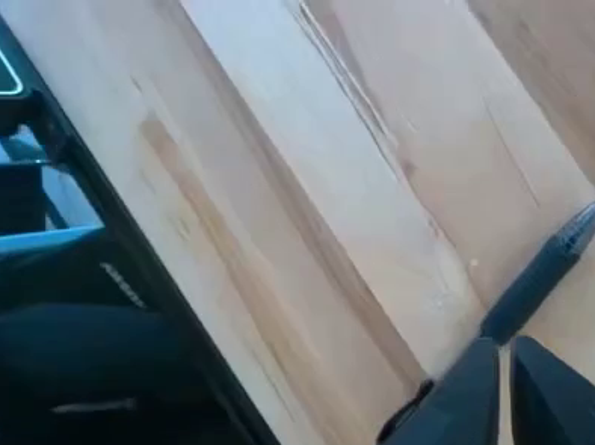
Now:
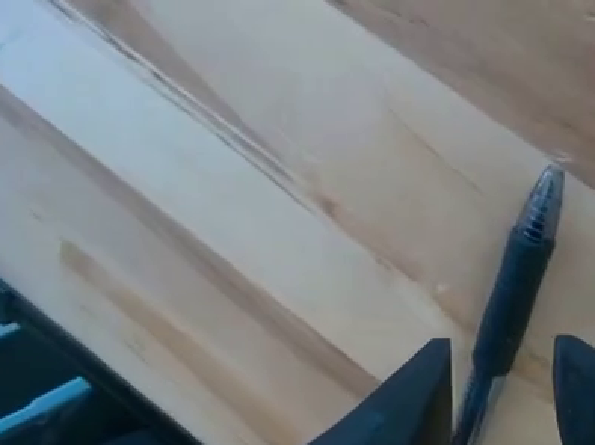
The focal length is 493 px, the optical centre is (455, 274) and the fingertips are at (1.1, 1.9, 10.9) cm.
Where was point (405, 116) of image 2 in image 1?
[502, 127]
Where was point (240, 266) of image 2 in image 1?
[308, 188]
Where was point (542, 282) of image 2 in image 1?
[557, 285]
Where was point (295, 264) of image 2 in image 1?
[358, 203]
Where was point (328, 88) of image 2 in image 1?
[448, 81]
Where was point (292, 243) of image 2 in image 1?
[363, 185]
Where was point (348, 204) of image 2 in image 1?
[425, 171]
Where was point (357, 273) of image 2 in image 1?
[408, 228]
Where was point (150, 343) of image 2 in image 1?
[194, 224]
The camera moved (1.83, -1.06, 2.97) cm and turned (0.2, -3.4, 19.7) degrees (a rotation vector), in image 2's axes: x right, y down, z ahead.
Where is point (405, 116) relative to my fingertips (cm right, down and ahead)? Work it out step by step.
In image 1: (502, 127)
Lens distortion: small
Corrected for the turn = (502, 127) rotated by (-0.2, 3.4, -19.7) degrees = (479, 116)
Disparity in x = 479 - 405 = 74 px
Pixels from centre = 479 - 455 = 24 px
Depth = (focal length * move right - pixels from centre * move ahead) / disparity = (493 * 1.83 - 24 * 2.97) / 74 = (902.19 - 71.28) / 74 = 830.91 / 74 = 11.2 cm
Right of the camera = (x - centre x) * depth / focal length = (405 - 455) * 11.2 / 493 = -1.1 cm
Down from the camera = (y - centre y) * depth / focal length = (116 - 274) * 11.2 / 493 = -3.6 cm
Offset = (right, down, depth) - fingertips = (-1.1, -3.6, 11.2) - (1.1, 1.9, 10.9) = (-2.2, -5.5, 0.3) cm
Would the fingertips close on that exact spot? no
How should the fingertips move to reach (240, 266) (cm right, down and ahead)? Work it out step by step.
In image 1: (308, 188)
Lens distortion: small
Corrected for the turn = (308, 188) rotated by (-0.2, 3.4, -19.7) degrees = (319, 240)
Disparity in x = 319 - 240 = 79 px
Pixels from centre = 319 - 455 = -136 px
Depth = (focal length * move right - pixels from centre * move ahead) / disparity = (493 * 1.83 - (-136) * 2.97) / 79 = (902.19 - (-403.92)) / 79 = 1306.11 / 79 = 16.5 cm
Right of the camera = (x - centre x) * depth / focal length = (240 - 455) * 16.5 / 493 = -7.2 cm
Down from the camera = (y - centre y) * depth / focal length = (266 - 274) * 16.5 / 493 = -0.3 cm
Offset = (right, down, depth) - fingertips = (-7.2, -0.3, 16.5) - (1.1, 1.9, 10.9) = (-8.3, -2.2, 5.6) cm
Would the fingertips close on that exact spot? no
